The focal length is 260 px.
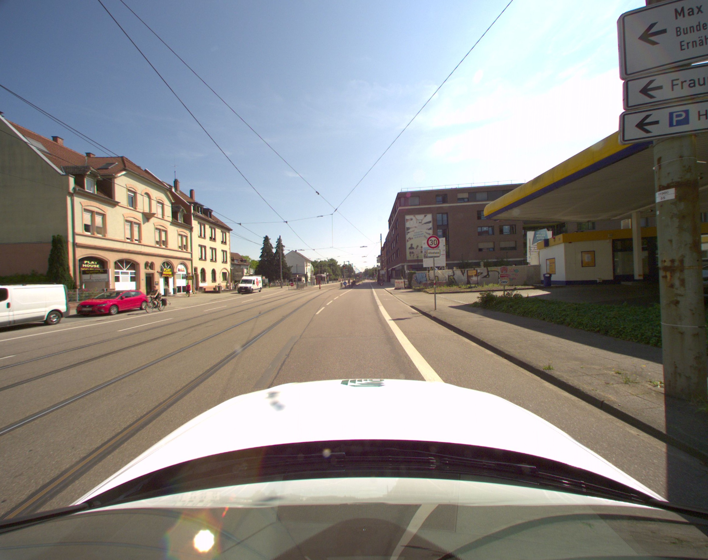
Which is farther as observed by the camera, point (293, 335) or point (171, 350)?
point (293, 335)

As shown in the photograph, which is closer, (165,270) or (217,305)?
(217,305)

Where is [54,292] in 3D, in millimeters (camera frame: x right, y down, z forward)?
(-14793, 701, 12882)

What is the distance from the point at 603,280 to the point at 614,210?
442cm

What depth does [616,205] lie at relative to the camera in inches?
579

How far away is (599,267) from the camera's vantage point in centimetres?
1736

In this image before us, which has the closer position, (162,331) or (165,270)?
(162,331)

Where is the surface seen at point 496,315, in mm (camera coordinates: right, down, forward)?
(4939, 1309, 9507)

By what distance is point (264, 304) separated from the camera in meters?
18.3

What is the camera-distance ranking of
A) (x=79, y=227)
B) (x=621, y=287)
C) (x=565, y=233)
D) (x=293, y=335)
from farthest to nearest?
(x=79, y=227) > (x=565, y=233) > (x=621, y=287) > (x=293, y=335)

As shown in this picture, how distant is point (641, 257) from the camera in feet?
52.6

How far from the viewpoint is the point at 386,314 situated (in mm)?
11589

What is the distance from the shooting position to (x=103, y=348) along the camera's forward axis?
6.70 meters

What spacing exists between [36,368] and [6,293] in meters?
10.7

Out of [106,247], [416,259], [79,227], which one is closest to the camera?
[79,227]

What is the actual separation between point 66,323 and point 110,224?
51.3ft

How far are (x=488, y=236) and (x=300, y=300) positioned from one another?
40.4 metres

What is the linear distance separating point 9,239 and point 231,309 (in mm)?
20884

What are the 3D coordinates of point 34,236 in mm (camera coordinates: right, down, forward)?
(-25521, -3287, 20832)

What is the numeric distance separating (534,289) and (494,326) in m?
13.6

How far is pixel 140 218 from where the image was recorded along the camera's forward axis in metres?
28.3

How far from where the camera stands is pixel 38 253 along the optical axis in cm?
2084

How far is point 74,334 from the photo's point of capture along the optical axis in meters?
9.52
